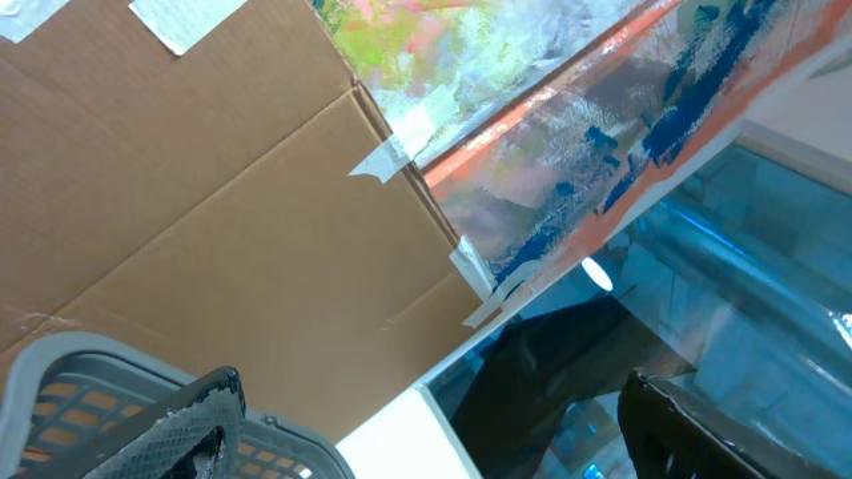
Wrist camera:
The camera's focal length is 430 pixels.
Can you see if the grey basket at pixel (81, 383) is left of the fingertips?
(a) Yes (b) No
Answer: (a) Yes
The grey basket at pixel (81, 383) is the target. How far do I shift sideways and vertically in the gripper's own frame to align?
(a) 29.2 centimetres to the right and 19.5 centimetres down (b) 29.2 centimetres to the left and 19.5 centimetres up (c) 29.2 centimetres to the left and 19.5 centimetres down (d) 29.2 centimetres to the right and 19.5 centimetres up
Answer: (c) 29.2 centimetres to the left and 19.5 centimetres down
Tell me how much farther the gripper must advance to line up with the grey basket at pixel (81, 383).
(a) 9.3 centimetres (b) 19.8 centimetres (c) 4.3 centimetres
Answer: (b) 19.8 centimetres
